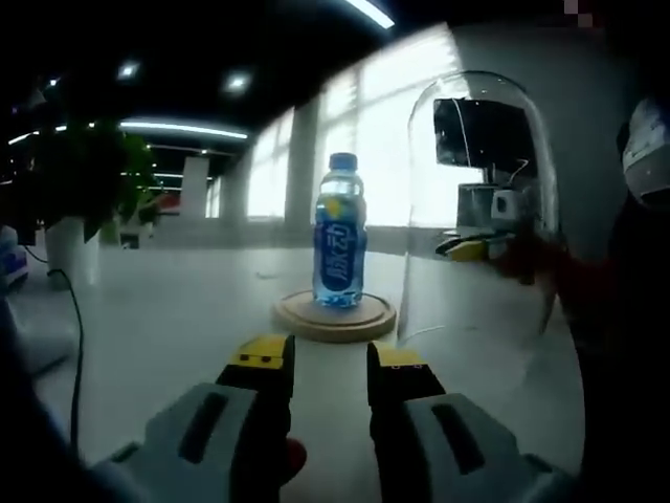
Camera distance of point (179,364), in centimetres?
approx. 15 centimeters
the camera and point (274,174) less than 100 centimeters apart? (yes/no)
no
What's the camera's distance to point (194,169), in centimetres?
approx. 385 centimeters
